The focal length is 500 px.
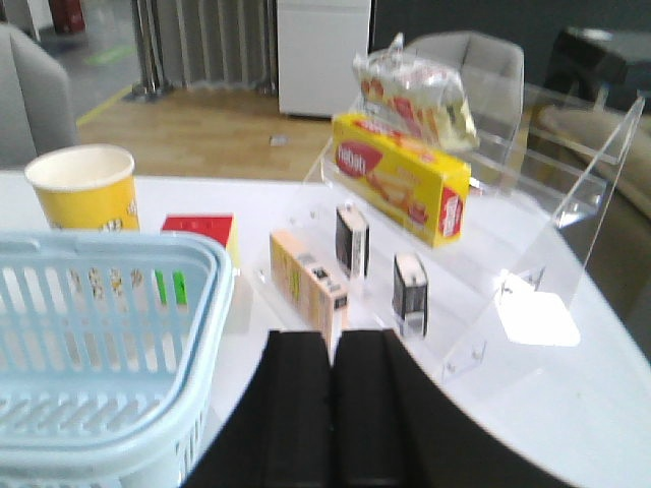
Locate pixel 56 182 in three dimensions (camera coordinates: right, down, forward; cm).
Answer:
(-31.6, -5.9, 60.1)

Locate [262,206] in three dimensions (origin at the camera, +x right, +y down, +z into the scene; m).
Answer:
(-0.104, -0.044, 0.878)

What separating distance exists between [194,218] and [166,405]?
0.392 meters

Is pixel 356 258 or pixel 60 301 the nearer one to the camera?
pixel 60 301

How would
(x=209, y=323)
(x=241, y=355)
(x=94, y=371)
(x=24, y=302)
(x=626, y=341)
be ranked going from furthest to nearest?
(x=626, y=341)
(x=241, y=355)
(x=94, y=371)
(x=24, y=302)
(x=209, y=323)

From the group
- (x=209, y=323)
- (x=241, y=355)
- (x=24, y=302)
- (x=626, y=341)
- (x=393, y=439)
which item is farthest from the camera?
(x=626, y=341)

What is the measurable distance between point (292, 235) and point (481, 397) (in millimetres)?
292

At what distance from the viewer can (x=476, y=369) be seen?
576 mm

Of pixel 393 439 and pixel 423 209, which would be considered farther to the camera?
pixel 423 209

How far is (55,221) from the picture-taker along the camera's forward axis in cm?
58.7

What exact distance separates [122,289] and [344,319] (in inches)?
9.25

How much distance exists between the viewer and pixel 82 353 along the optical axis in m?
0.507

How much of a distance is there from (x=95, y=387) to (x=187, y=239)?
0.678 ft

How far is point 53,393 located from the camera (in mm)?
520

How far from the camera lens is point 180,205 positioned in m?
0.876

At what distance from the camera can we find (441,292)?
25.54 inches

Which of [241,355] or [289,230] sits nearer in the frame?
[241,355]

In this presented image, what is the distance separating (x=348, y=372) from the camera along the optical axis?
0.098 metres

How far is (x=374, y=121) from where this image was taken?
1.934 feet

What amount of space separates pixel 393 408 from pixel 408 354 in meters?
0.016

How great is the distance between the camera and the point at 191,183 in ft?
3.112

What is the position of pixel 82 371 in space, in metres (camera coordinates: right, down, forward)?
(-0.246, 0.144, 0.520)

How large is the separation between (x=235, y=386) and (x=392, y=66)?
15.21 inches
